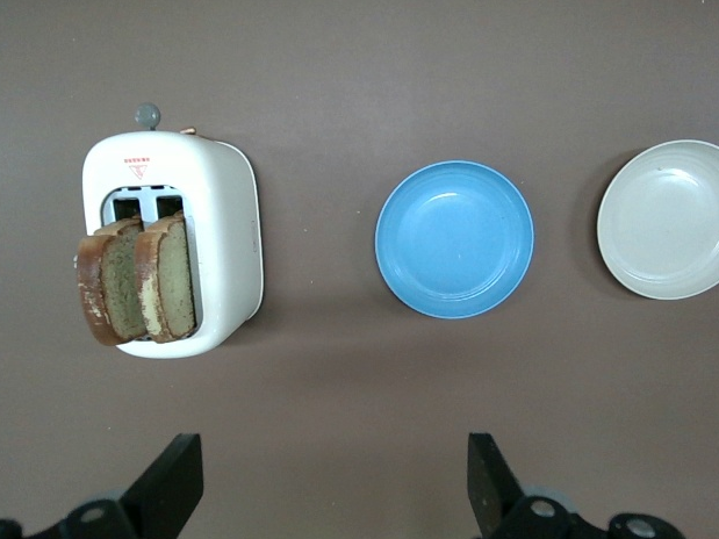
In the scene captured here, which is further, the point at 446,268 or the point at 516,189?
the point at 446,268

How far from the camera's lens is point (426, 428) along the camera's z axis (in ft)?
2.05

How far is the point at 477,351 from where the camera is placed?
0.61m

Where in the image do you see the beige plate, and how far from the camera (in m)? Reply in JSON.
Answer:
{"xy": [669, 221], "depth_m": 0.557}

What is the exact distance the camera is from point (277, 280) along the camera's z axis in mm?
595

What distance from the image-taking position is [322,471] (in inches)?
25.25

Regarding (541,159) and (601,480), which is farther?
(601,480)

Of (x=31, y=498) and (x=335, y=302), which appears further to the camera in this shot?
(x=31, y=498)

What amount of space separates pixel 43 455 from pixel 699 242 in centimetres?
94.2

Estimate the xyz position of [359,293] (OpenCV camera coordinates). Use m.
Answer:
(0.000, 0.031, 0.596)

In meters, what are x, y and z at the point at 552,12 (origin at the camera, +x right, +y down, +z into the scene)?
(0.230, -0.308, 0.532)

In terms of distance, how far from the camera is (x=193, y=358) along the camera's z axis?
2.022ft

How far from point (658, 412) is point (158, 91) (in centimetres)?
78.9

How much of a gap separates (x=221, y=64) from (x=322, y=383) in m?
0.43

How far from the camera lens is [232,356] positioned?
0.61 metres

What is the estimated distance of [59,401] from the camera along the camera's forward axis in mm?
631

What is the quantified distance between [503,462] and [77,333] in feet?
2.13

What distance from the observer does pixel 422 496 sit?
64.5 centimetres
